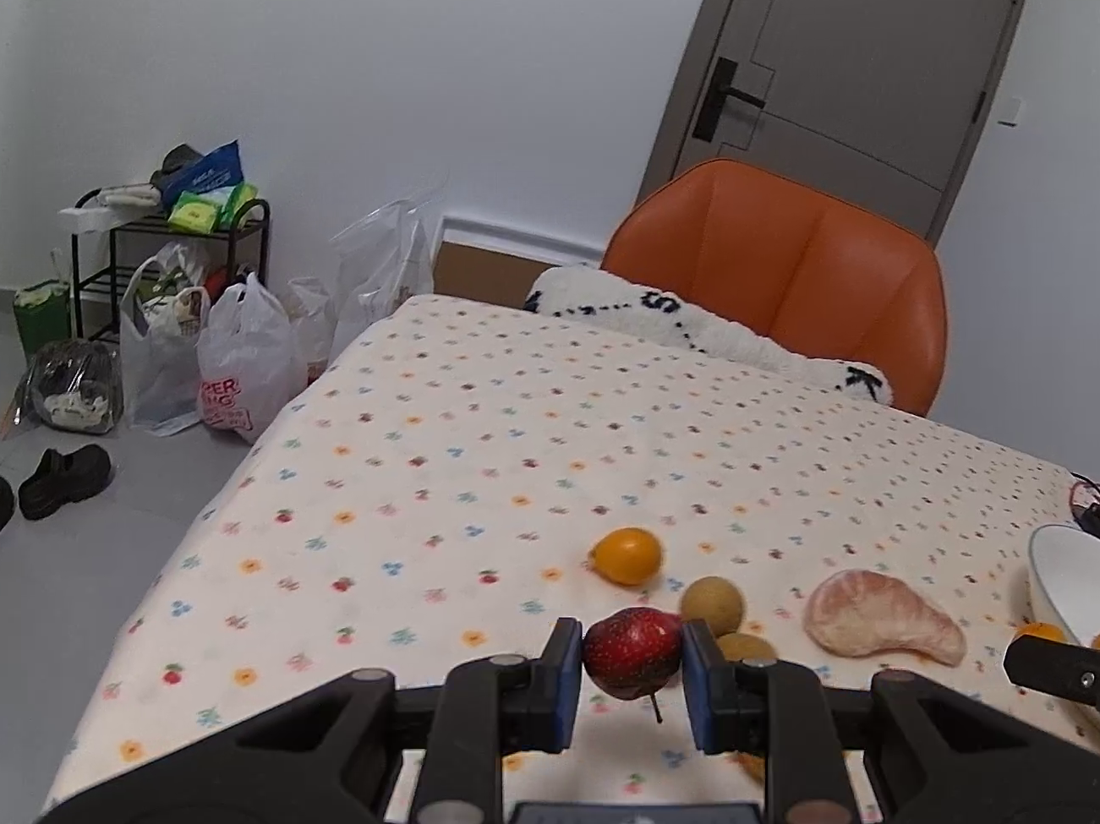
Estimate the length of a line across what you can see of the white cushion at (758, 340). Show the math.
Physical size ≈ 45.9 cm
Endpoints: (534, 281), (884, 374)
Size in pixels = √((884 - 534)² + (374 - 281)²) = 362 px
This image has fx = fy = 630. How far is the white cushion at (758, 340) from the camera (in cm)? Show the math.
Depth = focal length · physical size / size in pixels = 630 · 45.9 / 362 = 79.9 cm
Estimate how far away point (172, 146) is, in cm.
124.4
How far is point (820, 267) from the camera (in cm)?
80.7
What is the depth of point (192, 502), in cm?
111.8
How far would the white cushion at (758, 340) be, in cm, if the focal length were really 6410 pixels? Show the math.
Depth = focal length · physical size / size in pixels = 6410 · 45.9 / 362 = 812.8 cm
